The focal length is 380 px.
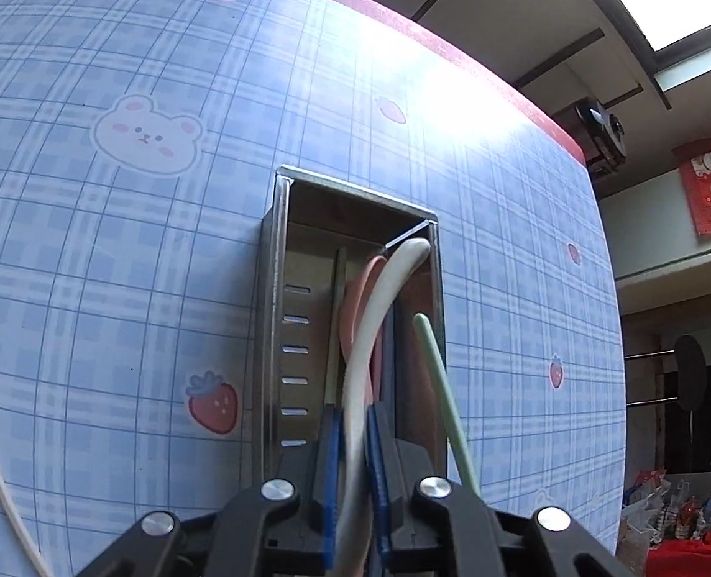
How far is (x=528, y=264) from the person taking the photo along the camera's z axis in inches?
13.15

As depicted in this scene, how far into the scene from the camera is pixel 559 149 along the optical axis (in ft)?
1.546

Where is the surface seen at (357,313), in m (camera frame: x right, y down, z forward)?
(0.001, 0.012, 0.191)

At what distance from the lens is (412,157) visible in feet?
0.937

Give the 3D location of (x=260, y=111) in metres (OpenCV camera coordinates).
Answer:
(-0.061, -0.115, 0.224)

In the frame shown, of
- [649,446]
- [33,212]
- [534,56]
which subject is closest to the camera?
[33,212]

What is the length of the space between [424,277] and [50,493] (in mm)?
221

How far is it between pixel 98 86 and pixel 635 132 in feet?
6.214

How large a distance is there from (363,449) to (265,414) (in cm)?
5.3

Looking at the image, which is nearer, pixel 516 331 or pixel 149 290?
pixel 149 290

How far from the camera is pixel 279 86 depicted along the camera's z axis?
0.238 metres

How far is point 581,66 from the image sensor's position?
1.042m

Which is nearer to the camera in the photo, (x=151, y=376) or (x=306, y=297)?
(x=151, y=376)

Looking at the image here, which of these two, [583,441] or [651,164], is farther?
[651,164]

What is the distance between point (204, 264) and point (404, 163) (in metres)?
0.169

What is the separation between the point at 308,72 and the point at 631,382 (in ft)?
8.715

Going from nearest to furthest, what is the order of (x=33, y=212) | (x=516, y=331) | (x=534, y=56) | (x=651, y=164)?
(x=33, y=212), (x=516, y=331), (x=534, y=56), (x=651, y=164)

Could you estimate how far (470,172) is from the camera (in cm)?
32.3

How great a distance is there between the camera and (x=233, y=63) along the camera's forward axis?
0.733ft

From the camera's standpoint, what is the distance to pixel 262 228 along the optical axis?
0.199 m

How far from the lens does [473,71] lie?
399 mm

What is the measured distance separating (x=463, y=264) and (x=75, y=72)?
30.5 centimetres

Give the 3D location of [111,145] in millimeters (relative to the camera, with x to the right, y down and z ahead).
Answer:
(-132, -82, 168)
